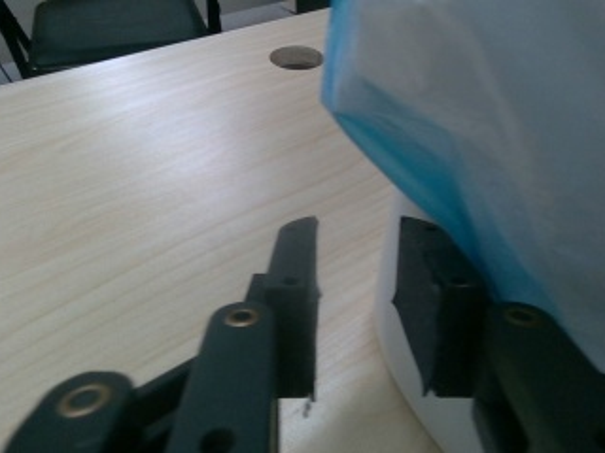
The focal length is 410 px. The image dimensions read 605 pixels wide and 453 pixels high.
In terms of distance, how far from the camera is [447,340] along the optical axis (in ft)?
0.256

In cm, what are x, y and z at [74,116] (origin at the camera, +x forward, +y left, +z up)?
(30.2, 16.4, 8.0)

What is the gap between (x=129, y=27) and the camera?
0.982 metres

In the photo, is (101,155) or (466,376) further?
(101,155)

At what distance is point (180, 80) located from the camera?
1.118 ft

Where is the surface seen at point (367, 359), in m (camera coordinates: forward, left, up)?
(0.178, -0.029, -0.058)

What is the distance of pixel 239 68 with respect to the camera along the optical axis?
35.6cm

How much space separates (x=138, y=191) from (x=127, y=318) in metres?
0.088

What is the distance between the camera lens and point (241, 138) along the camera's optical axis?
0.943 feet

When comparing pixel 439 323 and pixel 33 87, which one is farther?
pixel 33 87

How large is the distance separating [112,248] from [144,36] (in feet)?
2.934

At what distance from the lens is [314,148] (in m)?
0.281

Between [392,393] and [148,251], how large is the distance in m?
0.140

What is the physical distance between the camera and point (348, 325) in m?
0.189

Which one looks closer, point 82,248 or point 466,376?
point 466,376

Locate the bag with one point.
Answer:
(532,142)

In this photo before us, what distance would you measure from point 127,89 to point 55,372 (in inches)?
9.19

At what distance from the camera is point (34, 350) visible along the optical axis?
18.0cm
